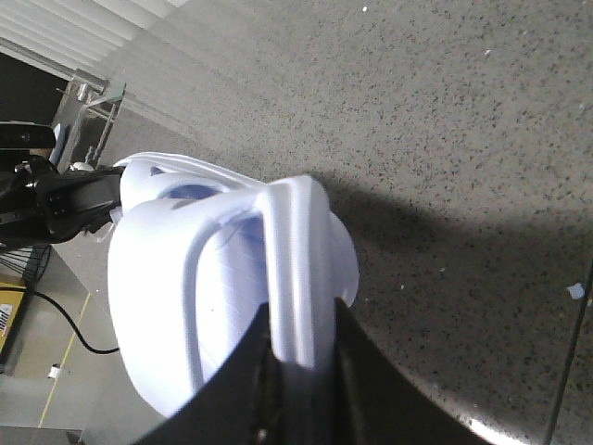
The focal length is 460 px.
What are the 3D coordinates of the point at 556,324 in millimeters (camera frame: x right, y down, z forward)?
(132, 56, 232)

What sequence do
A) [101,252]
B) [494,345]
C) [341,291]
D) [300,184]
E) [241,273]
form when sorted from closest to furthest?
[300,184]
[241,273]
[341,291]
[494,345]
[101,252]

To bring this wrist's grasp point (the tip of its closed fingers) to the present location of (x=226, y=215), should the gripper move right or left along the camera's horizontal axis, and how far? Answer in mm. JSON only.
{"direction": "left", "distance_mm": 21}

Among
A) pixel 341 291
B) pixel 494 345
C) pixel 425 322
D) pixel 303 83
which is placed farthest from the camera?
pixel 303 83

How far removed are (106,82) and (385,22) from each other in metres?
1.194

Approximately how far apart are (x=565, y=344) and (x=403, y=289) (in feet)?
0.340

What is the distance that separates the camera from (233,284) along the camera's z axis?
0.170 metres

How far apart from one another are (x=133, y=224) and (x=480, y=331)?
0.201 m

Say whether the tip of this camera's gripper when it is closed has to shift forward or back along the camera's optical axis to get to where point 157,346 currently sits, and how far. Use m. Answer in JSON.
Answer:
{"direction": "forward", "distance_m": 0.026}

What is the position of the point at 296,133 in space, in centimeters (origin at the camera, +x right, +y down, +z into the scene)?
(0.4, -8.4, 48.4)

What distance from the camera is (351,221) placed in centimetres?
37.3

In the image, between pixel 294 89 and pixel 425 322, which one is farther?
pixel 294 89

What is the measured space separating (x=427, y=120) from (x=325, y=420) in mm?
297

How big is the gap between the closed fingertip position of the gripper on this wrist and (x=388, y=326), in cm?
20.7

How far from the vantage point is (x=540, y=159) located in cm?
26.8

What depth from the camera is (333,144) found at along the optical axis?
0.428 m

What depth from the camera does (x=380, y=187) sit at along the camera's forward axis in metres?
0.360

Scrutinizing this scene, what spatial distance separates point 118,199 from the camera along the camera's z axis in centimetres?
40.8

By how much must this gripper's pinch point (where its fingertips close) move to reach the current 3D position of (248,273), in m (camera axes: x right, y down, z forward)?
(-0.020, -0.009, 0.053)

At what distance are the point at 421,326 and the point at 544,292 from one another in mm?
77

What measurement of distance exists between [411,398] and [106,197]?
382mm

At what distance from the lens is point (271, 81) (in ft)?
1.879

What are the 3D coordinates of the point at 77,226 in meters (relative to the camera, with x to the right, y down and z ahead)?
(-0.188, 0.013, 0.399)

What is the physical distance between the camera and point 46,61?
5.120 feet

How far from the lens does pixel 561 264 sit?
0.239 m

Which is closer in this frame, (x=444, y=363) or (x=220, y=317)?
(x=220, y=317)
